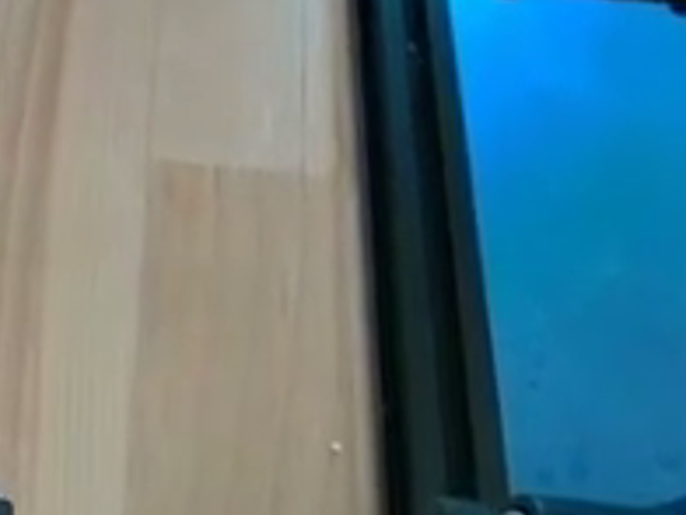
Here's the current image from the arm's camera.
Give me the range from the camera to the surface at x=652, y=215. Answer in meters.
1.460 m

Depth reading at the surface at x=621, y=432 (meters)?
1.263 m

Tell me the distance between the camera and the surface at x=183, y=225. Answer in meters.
0.264 m

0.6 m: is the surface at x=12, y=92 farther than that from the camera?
No

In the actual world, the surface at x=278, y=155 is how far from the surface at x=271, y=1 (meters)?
0.054 m

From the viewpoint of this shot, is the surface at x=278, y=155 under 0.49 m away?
Yes

